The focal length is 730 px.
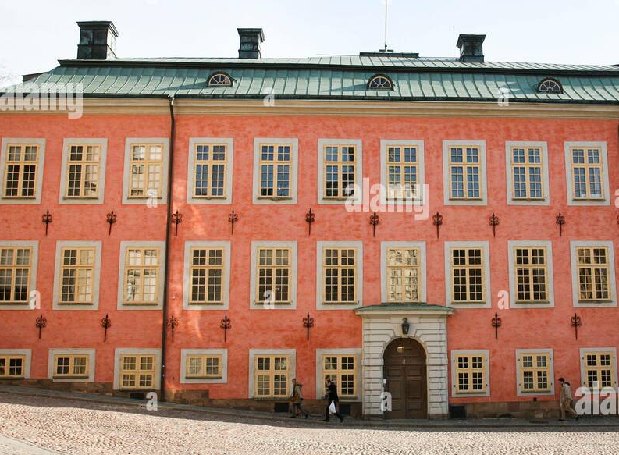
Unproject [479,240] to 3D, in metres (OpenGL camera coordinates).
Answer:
(6.12, -0.47, -25.96)

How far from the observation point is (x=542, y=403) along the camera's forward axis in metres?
24.8

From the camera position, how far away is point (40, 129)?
2729 centimetres

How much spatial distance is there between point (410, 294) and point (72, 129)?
1341 centimetres

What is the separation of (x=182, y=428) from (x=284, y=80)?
14478 mm

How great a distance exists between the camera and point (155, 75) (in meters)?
28.8

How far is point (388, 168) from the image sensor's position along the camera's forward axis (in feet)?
87.7

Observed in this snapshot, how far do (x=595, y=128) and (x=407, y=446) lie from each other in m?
15.9

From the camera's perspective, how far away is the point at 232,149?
2688 centimetres

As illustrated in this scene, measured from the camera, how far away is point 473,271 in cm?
2584

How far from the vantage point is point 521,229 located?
85.4ft

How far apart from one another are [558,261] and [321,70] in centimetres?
1169

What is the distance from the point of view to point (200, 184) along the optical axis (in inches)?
1054

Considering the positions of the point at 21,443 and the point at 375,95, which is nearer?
the point at 21,443

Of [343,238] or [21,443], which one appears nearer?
[21,443]

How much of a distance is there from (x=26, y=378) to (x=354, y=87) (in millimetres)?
15344

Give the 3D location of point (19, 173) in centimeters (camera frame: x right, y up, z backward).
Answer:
(-1009, 189, -2703)

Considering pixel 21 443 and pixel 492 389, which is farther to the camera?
pixel 492 389

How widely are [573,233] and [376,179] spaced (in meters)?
7.46

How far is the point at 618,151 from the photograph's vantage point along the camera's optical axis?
26.6m

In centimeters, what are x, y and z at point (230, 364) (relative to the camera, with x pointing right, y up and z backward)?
(-266, -466, -2544)
